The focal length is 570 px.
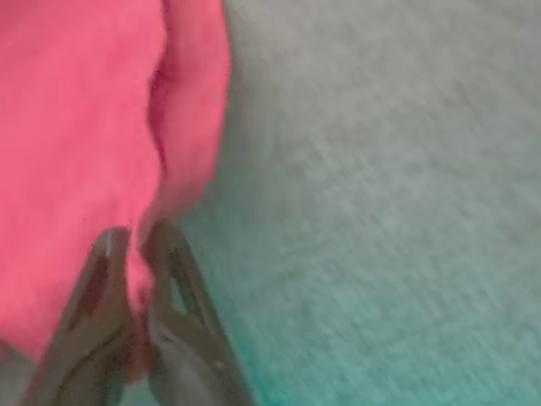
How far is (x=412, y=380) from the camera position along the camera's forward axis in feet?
0.334

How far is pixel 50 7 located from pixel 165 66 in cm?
5.0

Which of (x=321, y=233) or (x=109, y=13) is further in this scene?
(x=109, y=13)

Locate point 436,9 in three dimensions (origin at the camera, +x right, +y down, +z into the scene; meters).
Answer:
(0.038, -0.045, 0.145)

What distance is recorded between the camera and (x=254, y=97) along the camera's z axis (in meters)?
0.137

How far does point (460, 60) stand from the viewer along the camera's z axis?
0.446ft

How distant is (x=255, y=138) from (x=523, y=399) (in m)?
0.069

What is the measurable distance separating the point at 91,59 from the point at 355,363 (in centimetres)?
9.5

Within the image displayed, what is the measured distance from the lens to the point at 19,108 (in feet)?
0.448

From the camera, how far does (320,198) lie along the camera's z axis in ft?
0.397

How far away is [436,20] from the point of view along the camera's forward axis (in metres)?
0.143

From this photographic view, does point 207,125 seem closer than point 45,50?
Yes

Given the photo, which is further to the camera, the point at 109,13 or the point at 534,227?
the point at 109,13

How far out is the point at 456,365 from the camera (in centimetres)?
10.3

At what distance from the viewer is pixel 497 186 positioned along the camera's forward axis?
119 mm

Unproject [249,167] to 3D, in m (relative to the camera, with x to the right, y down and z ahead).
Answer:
(-0.005, -0.008, 0.127)

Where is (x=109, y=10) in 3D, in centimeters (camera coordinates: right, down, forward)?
(-4.3, -5.2, 14.8)

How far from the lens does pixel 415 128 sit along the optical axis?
0.128m

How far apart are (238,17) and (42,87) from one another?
2.17 inches

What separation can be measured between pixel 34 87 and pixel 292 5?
0.071 m
